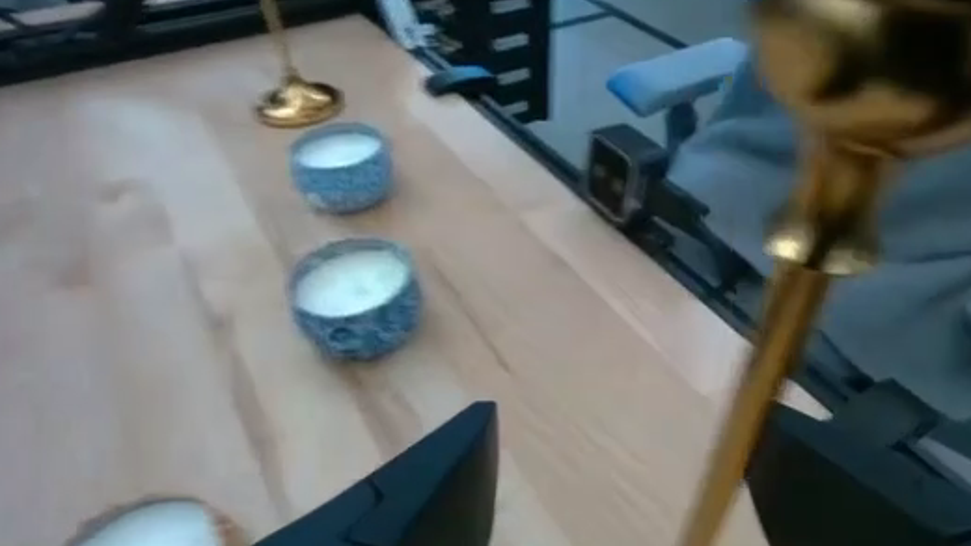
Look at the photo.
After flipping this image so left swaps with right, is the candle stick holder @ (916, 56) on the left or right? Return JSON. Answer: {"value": "left"}
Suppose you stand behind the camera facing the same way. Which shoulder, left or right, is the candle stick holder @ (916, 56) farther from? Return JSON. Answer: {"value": "left"}
